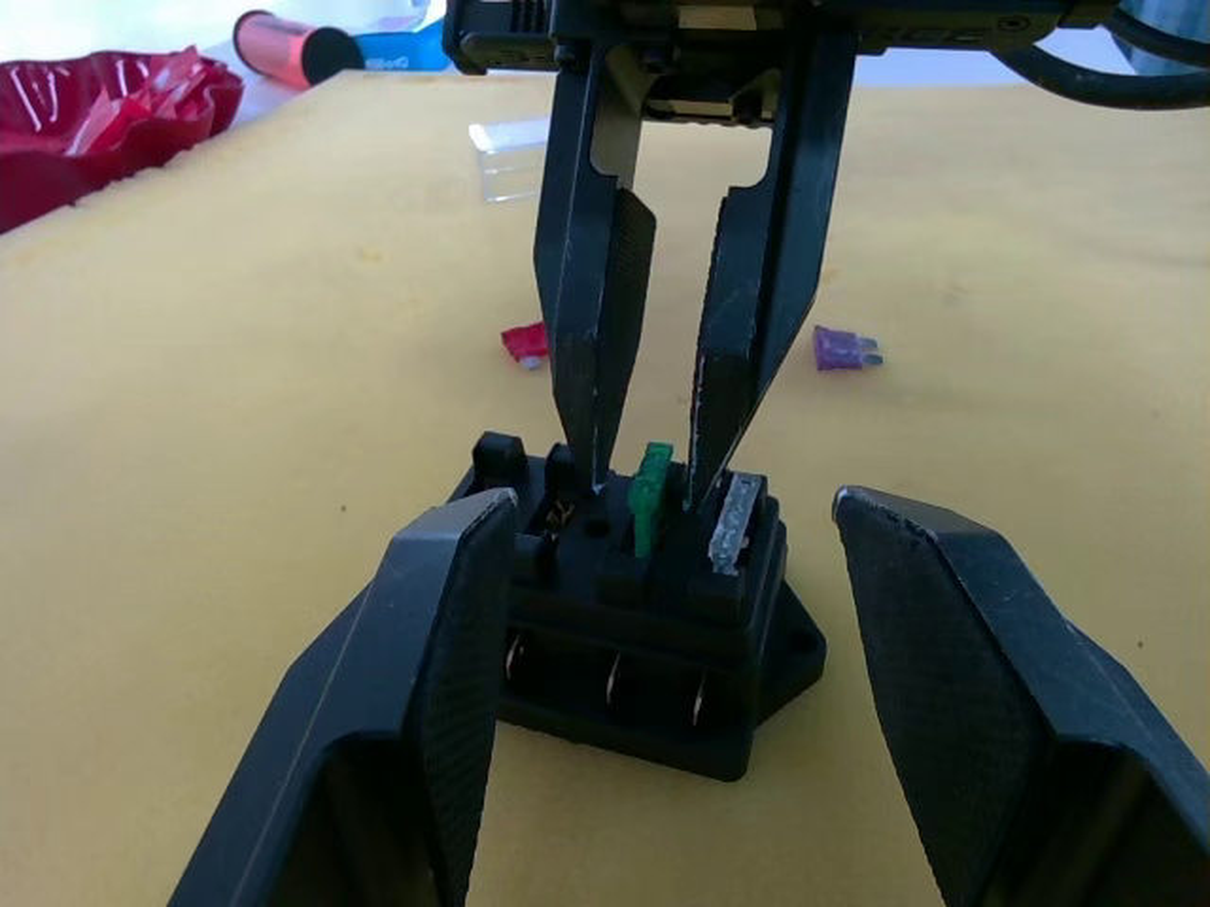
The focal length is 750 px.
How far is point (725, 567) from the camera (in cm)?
11.9
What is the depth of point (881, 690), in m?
0.085
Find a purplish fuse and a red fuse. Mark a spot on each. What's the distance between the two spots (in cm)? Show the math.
Purplish fuse: pixel (846, 348), depth ≈ 22.1 cm
Red fuse: pixel (524, 341), depth ≈ 23.0 cm
Difference across the image ≈ 9.6 cm
Depth difference = 23.0 − 22.1 = 0.9 cm
Distance = √(difference across the image² + depth difference²) = √(9.6² + 0.9²) = 9.6 cm
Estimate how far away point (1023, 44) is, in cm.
10.8
